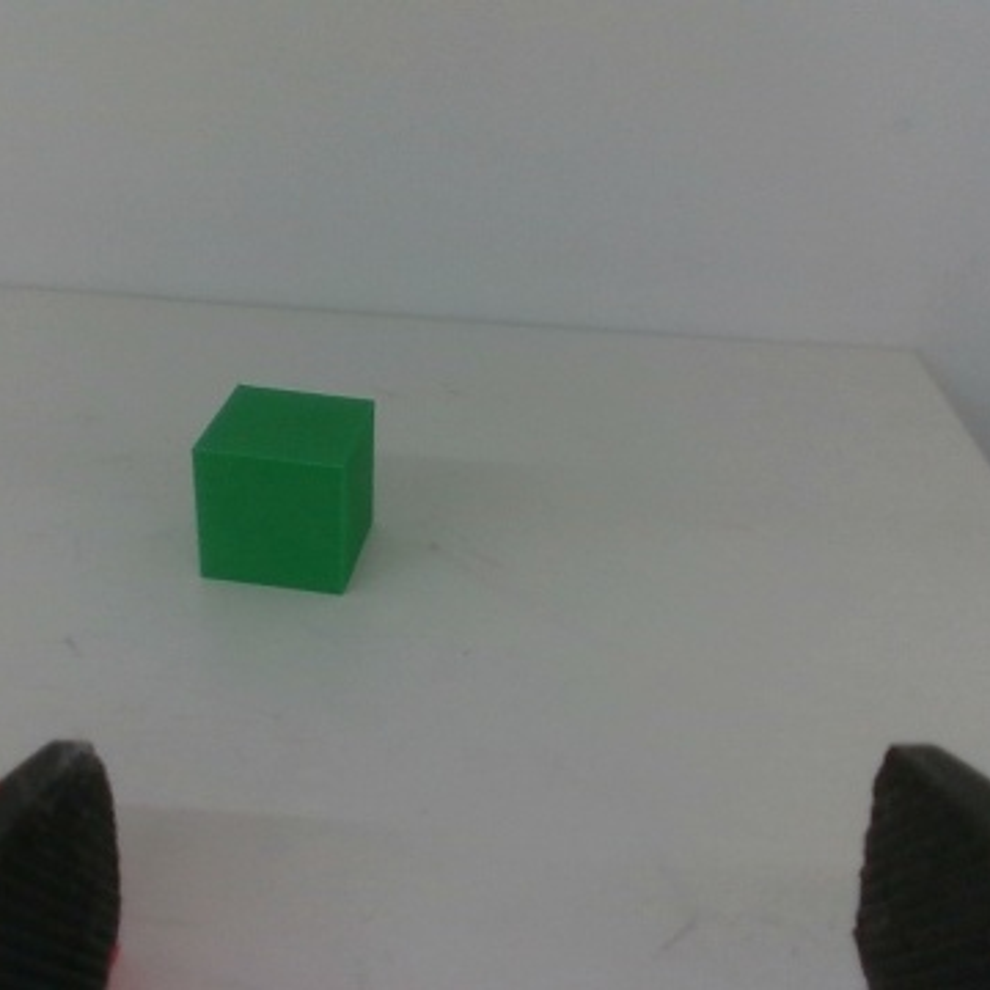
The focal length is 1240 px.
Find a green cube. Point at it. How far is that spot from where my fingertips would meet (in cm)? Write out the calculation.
Where the fingertips would meet: pixel (501, 823), depth ≈ 11.9 cm
Green cube: pixel (284, 482), depth ≈ 39.5 cm
Ahead = object depth − fingertip depth = 39.5 − 11.9 = 27.6 cm
Right of the fingertips ≈ -5.4 cm
Down from the fingertips ≈ -3.5 cm
Straight-line distance = √(ahead² + right² + down²) = √(27.6² + (-5.4)² + (-3.5)²) = 28.3 cm
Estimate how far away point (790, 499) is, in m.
0.500
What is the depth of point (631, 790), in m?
0.347
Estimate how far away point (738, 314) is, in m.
0.638
